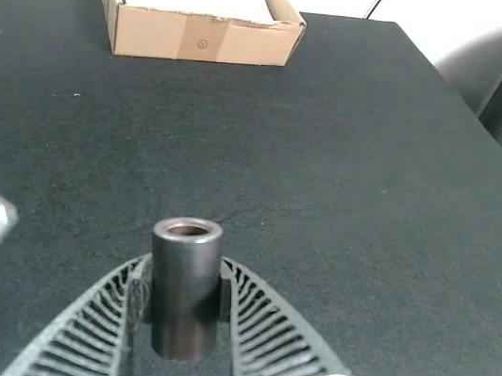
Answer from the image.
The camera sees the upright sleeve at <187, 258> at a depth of 12 centimeters.
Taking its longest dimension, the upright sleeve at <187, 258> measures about 4 centimeters.
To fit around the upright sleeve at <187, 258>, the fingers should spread 2 centimeters.
